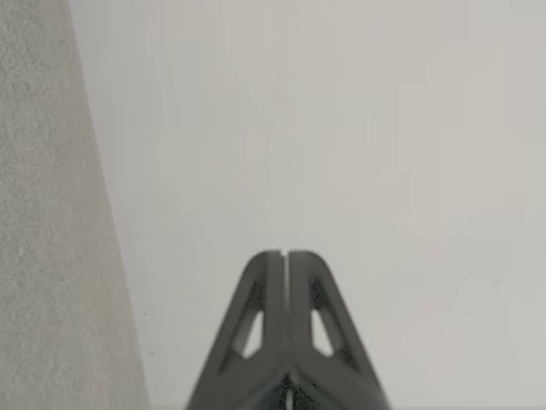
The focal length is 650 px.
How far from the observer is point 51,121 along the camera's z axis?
1.038 feet

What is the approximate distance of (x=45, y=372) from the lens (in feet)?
1.01

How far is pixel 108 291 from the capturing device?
41.7 cm

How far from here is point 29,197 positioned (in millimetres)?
289
